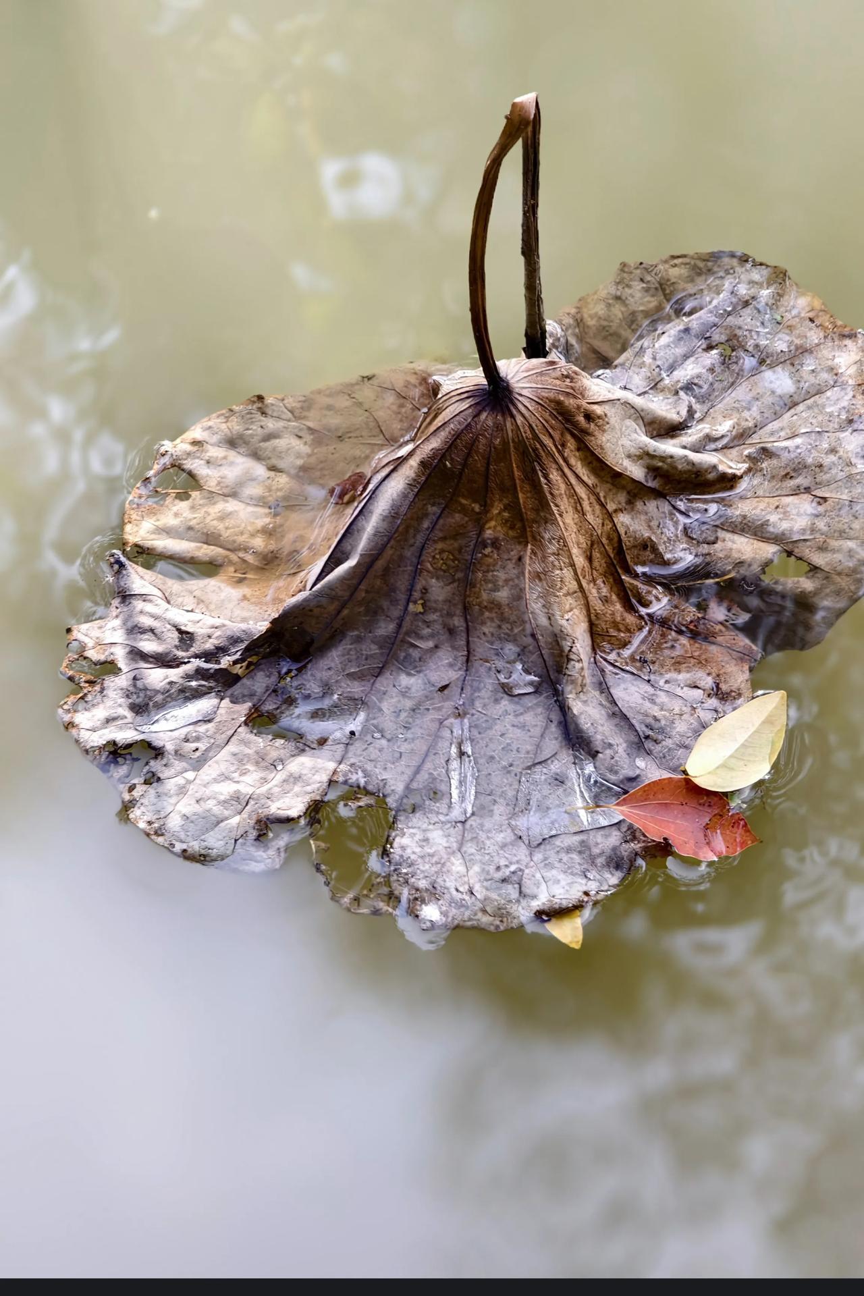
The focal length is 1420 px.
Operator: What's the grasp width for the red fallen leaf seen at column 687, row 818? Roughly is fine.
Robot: 3 centimetres
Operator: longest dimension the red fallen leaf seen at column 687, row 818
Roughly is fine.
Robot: 6 centimetres
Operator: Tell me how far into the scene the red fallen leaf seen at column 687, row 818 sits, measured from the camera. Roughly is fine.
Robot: 61 centimetres
